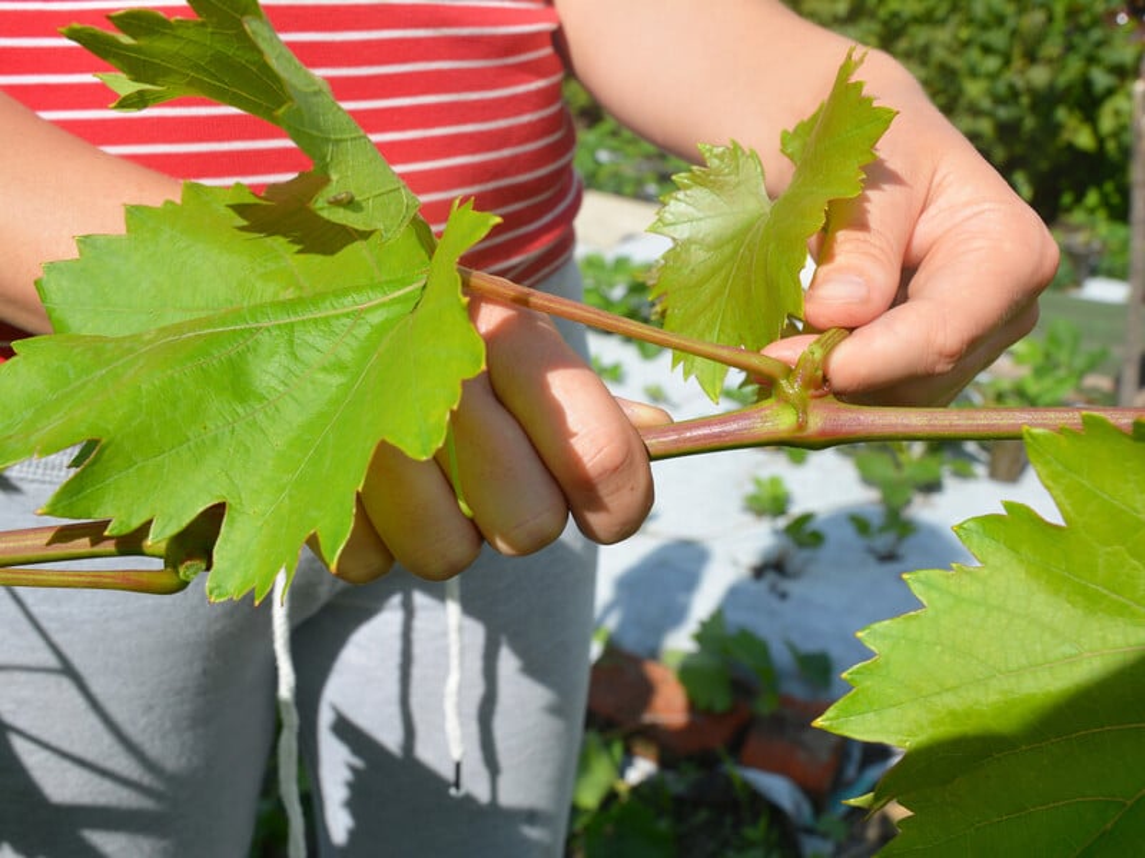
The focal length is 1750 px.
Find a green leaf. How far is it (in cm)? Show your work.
Location: (219, 260)
Edge pixels: (39, 286), (428, 232)
Size in the image = √((428 - 39)² + (286 - 232)²) = 393 px
Physical size ≈ 8.2 cm
Depth = focal length × physical size / size in the image = 1750 × 8.2 / 393 = 36.5 cm
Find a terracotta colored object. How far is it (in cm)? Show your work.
Location: (659, 707)
Edge pixels: (593, 675), (734, 741)
Size in the image = √((734 - 593)² + (741 - 675)²) = 156 px
Physical size ≈ 9.2 cm
Depth = focal length × physical size / size in the image = 1750 × 9.2 / 156 = 103.2 cm
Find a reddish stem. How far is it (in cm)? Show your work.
Location: (619, 323)
Edge pixels: (461, 278), (787, 372)
Size in the image = √((787 - 461)² + (372 - 278)²) = 339 px
Physical size ≈ 6.8 cm
Depth = focal length × physical size / size in the image = 1750 × 6.8 / 339 = 35.1 cm
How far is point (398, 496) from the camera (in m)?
0.37
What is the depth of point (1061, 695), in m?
0.32
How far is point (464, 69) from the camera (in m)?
0.52
